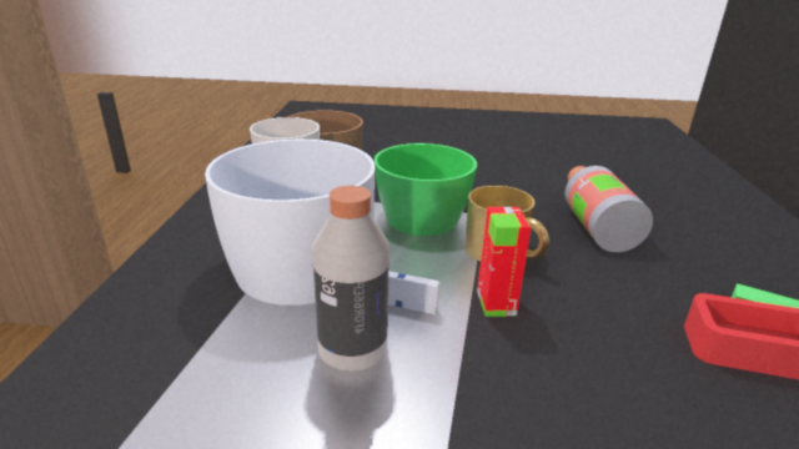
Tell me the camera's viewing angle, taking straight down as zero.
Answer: ~62 degrees
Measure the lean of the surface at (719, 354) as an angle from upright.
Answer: ~0 degrees
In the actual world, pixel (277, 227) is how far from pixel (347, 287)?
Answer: ~97 mm
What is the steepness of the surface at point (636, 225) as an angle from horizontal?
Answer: ~90 degrees
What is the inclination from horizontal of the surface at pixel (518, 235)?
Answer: ~90 degrees
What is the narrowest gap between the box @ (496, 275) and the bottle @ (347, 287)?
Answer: ~98 mm
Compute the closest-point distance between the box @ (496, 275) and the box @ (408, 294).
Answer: ~43 mm
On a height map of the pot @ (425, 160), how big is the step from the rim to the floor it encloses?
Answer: ~74 mm
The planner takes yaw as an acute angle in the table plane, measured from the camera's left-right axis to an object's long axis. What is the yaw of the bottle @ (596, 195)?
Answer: ~88 degrees
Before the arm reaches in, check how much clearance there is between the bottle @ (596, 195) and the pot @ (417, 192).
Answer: ~126 mm
